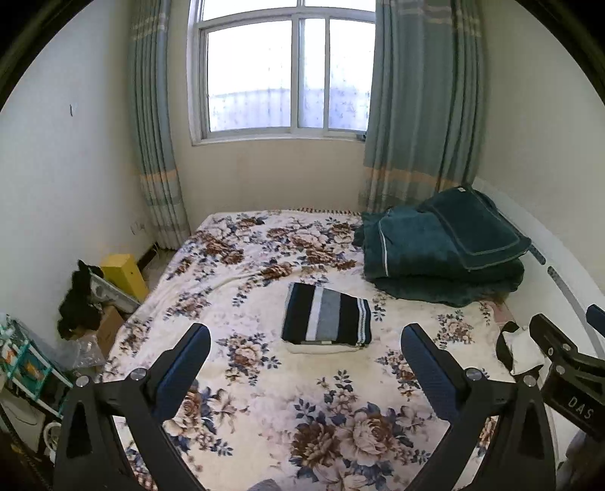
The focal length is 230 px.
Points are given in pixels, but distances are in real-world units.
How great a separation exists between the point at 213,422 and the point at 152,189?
1.813 meters

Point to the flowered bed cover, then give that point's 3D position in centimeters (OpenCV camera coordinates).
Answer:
[265,397], at (-12.5, 43.3, 59.5)

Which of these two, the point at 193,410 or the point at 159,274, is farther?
the point at 159,274

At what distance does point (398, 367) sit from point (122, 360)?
1034mm

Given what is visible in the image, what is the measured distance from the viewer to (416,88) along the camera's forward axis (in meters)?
1.057

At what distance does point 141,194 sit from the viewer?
163.6 centimetres

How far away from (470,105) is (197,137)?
206.7 centimetres

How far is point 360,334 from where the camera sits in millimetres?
722

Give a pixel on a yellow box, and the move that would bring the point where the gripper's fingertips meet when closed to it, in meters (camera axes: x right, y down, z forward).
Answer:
[125,274], offset (-1.277, 0.102, 1.117)

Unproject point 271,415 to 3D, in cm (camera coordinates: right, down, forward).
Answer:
(-10.2, 46.8, 54.5)

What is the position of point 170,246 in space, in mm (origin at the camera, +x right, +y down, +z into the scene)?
(-1300, -79, 1922)

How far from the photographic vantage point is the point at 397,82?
3.475 ft

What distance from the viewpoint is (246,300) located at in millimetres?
911

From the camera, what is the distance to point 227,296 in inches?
36.22

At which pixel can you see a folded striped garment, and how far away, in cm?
(327, 320), 73.3 cm

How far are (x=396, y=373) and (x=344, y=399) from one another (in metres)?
0.205

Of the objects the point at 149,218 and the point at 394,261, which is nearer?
the point at 394,261

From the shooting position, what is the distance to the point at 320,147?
1.463 m

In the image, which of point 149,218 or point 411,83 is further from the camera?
point 149,218

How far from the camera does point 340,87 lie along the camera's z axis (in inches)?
52.50
